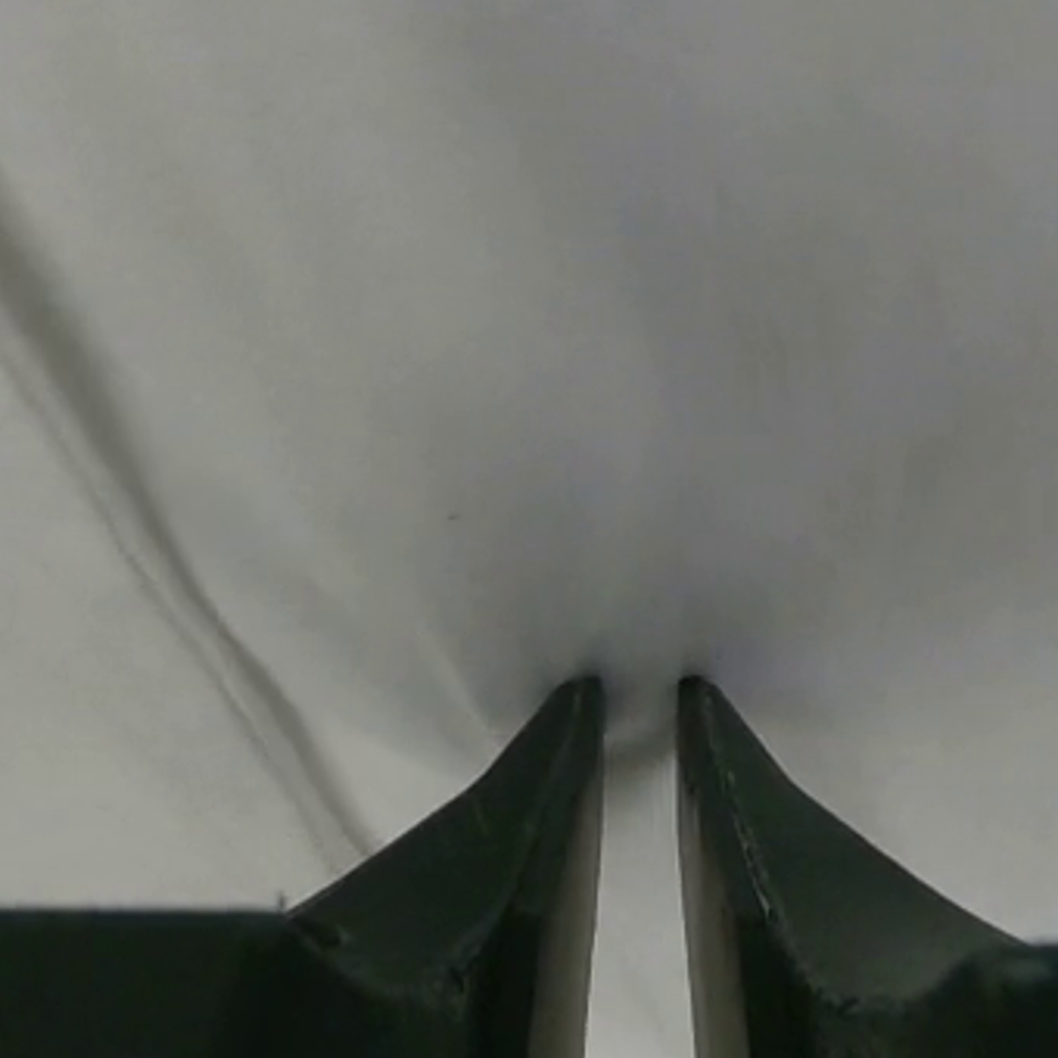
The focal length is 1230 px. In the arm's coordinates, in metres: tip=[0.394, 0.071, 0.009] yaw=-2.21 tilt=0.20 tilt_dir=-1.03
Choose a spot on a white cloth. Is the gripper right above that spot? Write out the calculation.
White cloth: pixel (281, 278)
Going straight down, the gripper lands at: (628, 686)
Offset right in the picture ≈ -0.032 m
Offset up in the picture ≈ 0.057 m
Picture right, in the arm's axes = (cos(yaw), sin(yaw)) = (cos(-2.21), sin(-2.21)) = (-0.597, -0.803)
Picture up, in the arm's axes = (-sin(yaw), cos(yaw)) = (0.803, -0.597)
Move = offset right × picture right + offset up × picture up = -0.032 × (-0.597, -0.803) + 0.057 × (0.803, -0.597) = (0.065, -0.008) m
Goal = tip + move = (0.394, 0.071) + (0.065, -0.008) = (0.459, 0.063) m
Distance to move = √(0.065² + (-0.008)²) = 0.065 m
Lined up (within 0.02 m)? 0.065 ≥ 0.02, so no
